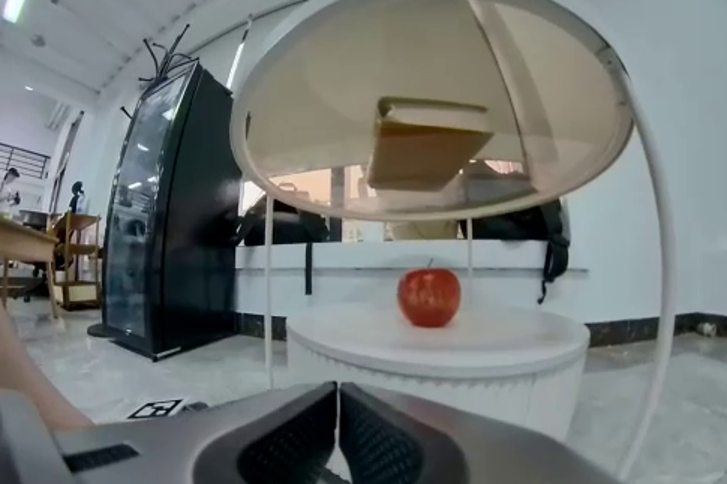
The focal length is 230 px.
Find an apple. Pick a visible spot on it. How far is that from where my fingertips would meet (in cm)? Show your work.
Where the fingertips would meet: pixel (326, 376), depth ≈ 10.7 cm
Apple: pixel (430, 292), depth ≈ 24.7 cm
Forward = object depth - fingertip depth = 24.7 - 10.7 = 14.0 cm
Right of the fingertips ≈ 11.0 cm
Down from the fingertips ≈ -2.7 cm
Straight-line distance = √(forward² + right² + down²) = √(14.0² + 11.0² + (-2.7)²) = 18.0 cm
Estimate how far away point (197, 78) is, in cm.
63.4
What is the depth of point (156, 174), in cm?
59.3
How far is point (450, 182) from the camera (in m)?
0.437
